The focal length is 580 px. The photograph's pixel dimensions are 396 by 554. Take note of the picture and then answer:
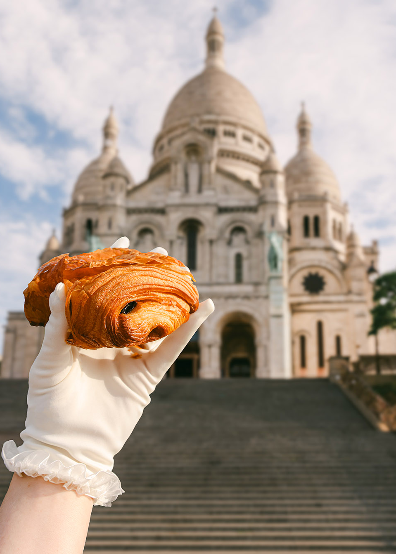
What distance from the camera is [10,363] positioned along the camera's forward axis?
4277cm

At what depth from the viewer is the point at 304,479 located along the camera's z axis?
44.5 feet

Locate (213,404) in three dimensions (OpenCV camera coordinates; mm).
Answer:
(558, 4646, 21392)

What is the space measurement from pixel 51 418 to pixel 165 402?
1960cm

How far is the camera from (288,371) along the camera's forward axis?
31830 millimetres

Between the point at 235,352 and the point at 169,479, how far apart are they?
23.7 metres

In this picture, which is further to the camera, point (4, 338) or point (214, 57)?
point (214, 57)

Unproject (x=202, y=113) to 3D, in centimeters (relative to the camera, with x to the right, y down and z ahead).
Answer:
(41, -1371, 4877)

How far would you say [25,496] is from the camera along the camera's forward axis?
2.44 m

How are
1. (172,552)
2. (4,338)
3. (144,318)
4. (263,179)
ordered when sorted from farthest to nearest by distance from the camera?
(4,338) → (263,179) → (172,552) → (144,318)

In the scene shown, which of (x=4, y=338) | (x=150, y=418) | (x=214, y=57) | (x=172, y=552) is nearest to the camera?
(x=172, y=552)

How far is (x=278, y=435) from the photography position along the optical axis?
1693 centimetres

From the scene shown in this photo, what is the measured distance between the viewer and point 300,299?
4070 centimetres

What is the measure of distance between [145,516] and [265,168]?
90.1 feet

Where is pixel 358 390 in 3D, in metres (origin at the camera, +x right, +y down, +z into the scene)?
(5.88, 4.17, 21.40)

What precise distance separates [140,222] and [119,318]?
34.2 m

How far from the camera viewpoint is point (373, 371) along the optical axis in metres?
31.0

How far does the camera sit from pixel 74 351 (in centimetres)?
260

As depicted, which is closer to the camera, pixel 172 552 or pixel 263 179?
pixel 172 552

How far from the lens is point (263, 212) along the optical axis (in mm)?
35298

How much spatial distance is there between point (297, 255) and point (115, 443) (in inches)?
1686

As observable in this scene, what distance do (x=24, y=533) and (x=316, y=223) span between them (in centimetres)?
4591
